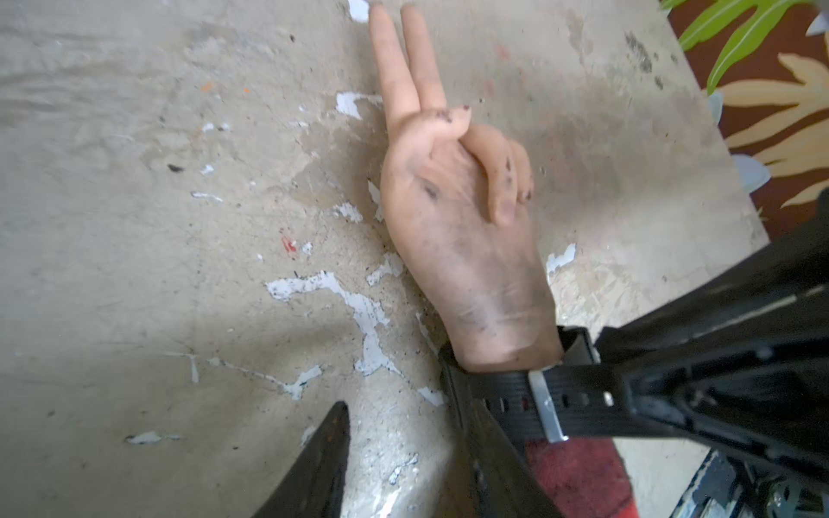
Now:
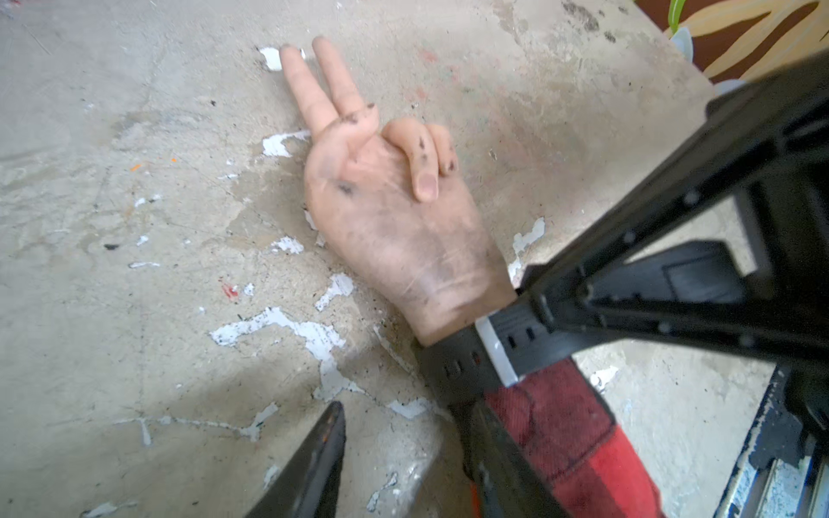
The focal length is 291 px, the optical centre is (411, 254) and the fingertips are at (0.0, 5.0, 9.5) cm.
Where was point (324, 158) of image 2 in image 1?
[413, 152]
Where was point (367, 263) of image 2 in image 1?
[434, 274]
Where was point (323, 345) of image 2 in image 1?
[369, 320]
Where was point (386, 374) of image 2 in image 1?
[421, 360]
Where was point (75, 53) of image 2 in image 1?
out of view
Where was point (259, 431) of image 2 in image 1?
[302, 390]
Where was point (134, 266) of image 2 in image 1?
[196, 196]
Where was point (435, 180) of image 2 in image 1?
[513, 206]
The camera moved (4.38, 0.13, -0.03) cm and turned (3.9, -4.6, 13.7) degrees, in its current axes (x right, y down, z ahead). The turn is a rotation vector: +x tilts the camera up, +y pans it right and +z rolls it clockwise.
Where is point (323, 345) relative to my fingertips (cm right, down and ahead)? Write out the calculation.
In image 1: (369, 320)
Lens distortion: small
Without the rotation = (369, 320) rotated by (-3.9, 4.6, -13.7) degrees = (411, 346)
Shift in x = 411 - 323 = 88 px
Pixels from centre = 411 - 411 = 0 px
Depth = (focal length · move right - pixels from centre · move ahead) / shift = (291 · 4.38 - 0 · (-0.03)) / 88 = (1274.58 - 0) / 88 = 1274.58 / 88 = 14.5 cm
Right of the camera ≈ -4.3 cm
Down from the camera ≈ 4.2 cm
From the fingertips = (right, down, depth) - fingertips = (-4.3, 4.2, 14.5) - (0.0, 5.0, 9.5) = (-4.3, -0.8, 5.0) cm
Between the fingers? no
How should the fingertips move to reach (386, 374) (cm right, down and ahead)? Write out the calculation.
In image 1: (421, 360)
Lens distortion: small
Without the rotation = (421, 360) rotated by (-3.9, 4.6, -13.7) degrees = (473, 376)
Shift in x = 473 - 386 = 87 px
Pixels from centre = 473 - 411 = 62 px
Depth = (focal length · move right - pixels from centre · move ahead) / shift = (291 · 4.38 - 62 · (-0.03)) / 87 = (1274.58 - (-1.86)) / 87 = 1276.44 / 87 = 14.7 cm
Right of the camera ≈ -1.2 cm
Down from the camera ≈ 5.6 cm
From the fingertips = (right, down, depth) - fingertips = (-1.2, 5.6, 14.7) - (0.0, 5.0, 9.5) = (-1.2, 0.6, 5.2) cm
Between the fingers? no
